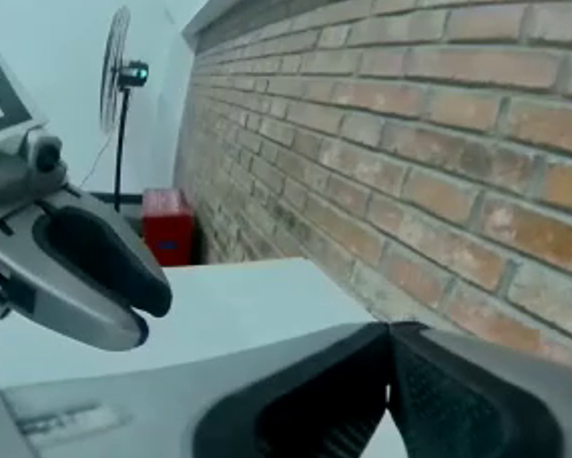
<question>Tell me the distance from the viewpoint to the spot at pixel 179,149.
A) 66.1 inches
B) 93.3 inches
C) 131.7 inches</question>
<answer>B) 93.3 inches</answer>
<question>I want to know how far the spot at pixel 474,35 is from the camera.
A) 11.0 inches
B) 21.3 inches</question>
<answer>A) 11.0 inches</answer>
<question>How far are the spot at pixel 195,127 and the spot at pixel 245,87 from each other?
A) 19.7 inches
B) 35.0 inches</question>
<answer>B) 35.0 inches</answer>
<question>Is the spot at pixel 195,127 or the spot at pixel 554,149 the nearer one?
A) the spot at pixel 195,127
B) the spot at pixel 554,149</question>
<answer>B) the spot at pixel 554,149</answer>
